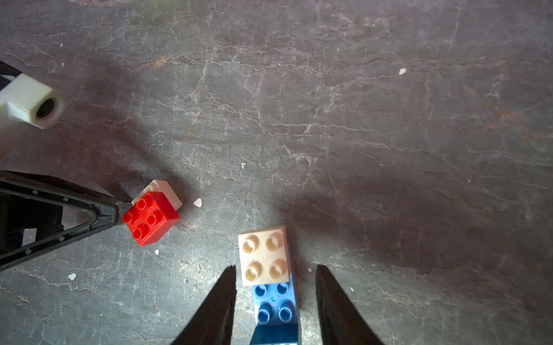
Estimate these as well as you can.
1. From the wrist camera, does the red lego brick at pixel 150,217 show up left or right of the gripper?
My answer: left.
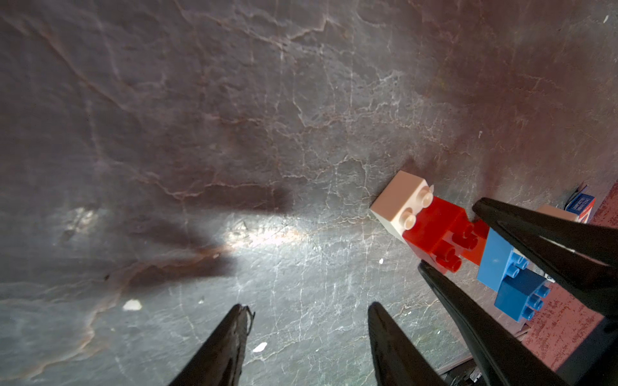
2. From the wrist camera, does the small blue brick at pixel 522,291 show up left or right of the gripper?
My answer: right.
